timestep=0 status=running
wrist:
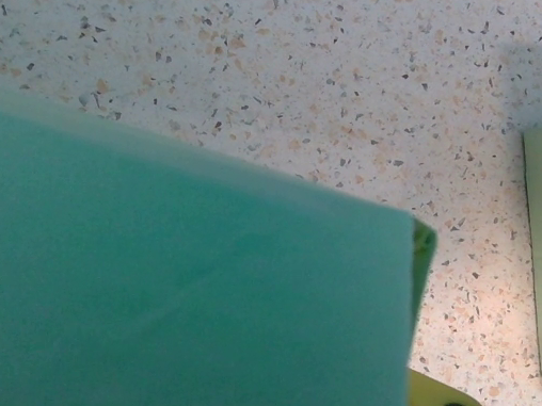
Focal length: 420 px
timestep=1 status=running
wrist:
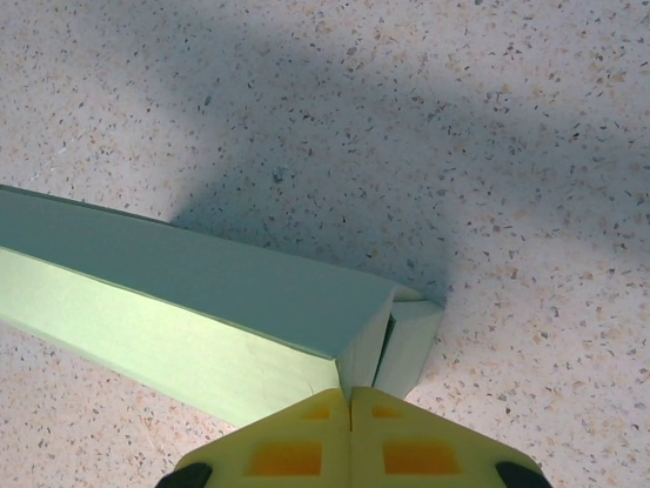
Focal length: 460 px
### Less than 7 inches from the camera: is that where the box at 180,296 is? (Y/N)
Y

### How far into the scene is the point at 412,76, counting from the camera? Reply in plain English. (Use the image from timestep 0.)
Seen from the camera, the point at 412,76 lies at a depth of 5.9 inches.

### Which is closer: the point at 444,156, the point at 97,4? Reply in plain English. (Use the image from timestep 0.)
In the depth comparison of the point at 444,156 and the point at 97,4, the closer one is the point at 97,4.

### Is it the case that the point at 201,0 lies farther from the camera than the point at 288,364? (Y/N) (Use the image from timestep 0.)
Y

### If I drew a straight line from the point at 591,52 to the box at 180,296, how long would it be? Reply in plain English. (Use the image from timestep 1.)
The segment joining the point at 591,52 and the box at 180,296 has a length of 7.5 inches.

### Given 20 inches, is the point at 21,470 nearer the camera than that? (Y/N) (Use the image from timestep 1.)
Y

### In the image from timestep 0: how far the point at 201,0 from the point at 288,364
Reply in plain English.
The actual distance between the point at 201,0 and the point at 288,364 is close to 4.7 inches.

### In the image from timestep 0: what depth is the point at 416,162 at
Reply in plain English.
The camera is separated from the point at 416,162 by 5.9 inches.

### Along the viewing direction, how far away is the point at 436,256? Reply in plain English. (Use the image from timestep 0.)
The distance between the lens and the point at 436,256 is 5.9 inches.

